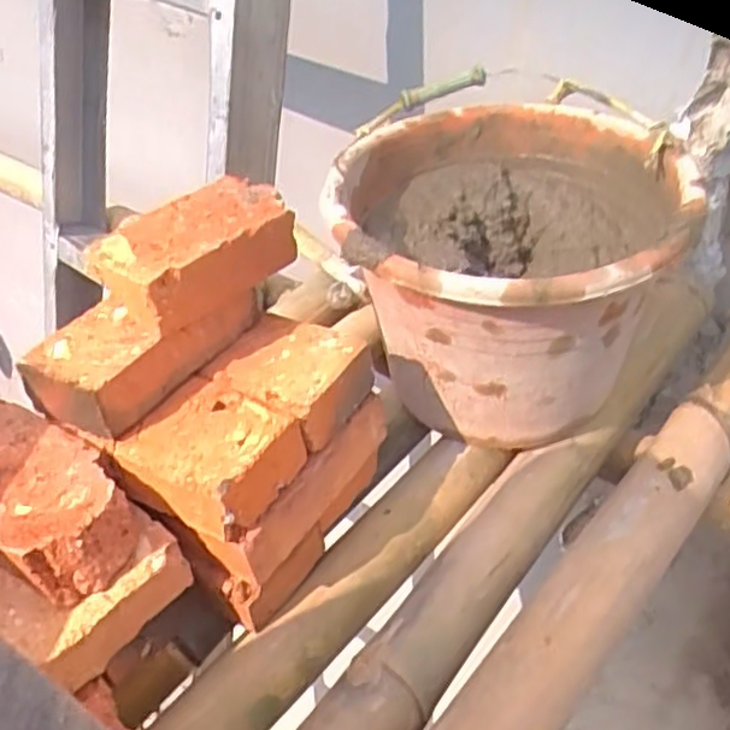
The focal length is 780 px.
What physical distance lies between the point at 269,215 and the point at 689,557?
72.8 cm

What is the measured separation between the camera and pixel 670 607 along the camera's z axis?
104.9 centimetres

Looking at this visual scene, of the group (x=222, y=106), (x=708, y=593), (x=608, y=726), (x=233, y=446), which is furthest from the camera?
(x=608, y=726)

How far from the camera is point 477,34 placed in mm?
936

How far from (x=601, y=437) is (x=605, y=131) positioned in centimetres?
25.0

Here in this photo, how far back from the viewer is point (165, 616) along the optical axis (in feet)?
1.66

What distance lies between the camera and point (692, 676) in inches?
43.52

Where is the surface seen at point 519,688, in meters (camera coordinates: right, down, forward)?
(0.095, 0.198, 0.475)

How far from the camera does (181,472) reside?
45.6 centimetres

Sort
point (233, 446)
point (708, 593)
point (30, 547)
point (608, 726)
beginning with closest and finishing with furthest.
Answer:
point (30, 547) → point (233, 446) → point (708, 593) → point (608, 726)

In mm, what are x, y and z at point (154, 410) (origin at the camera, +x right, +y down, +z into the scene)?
(-134, 29, 496)

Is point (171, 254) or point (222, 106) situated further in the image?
point (222, 106)

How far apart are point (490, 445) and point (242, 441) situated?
22.7cm

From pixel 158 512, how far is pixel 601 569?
0.30 metres

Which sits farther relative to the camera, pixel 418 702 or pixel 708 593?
pixel 708 593

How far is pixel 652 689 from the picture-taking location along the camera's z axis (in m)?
1.17

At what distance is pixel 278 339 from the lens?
1.790 feet

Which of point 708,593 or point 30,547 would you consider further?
point 708,593

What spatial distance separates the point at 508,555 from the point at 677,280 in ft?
1.15

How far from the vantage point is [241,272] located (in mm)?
515

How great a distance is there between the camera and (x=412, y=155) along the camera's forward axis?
67.0cm

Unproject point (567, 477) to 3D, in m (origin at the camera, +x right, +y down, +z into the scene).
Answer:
(0.159, 0.088, 0.607)

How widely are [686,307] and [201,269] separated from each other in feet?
1.53
